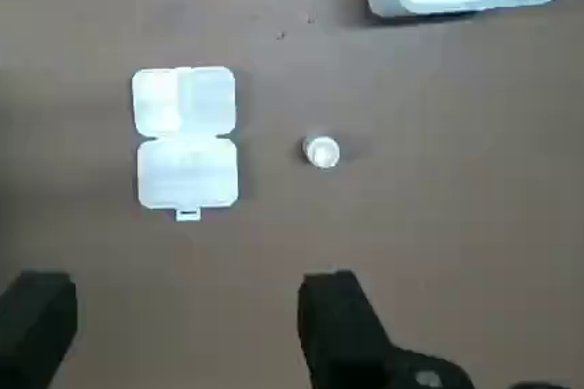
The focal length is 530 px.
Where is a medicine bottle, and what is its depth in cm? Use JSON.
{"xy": [322, 151], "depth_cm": 55.1}
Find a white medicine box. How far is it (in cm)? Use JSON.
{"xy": [186, 138], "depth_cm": 58.6}
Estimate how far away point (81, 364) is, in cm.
63.5
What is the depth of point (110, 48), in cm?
58.7
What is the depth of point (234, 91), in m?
0.589
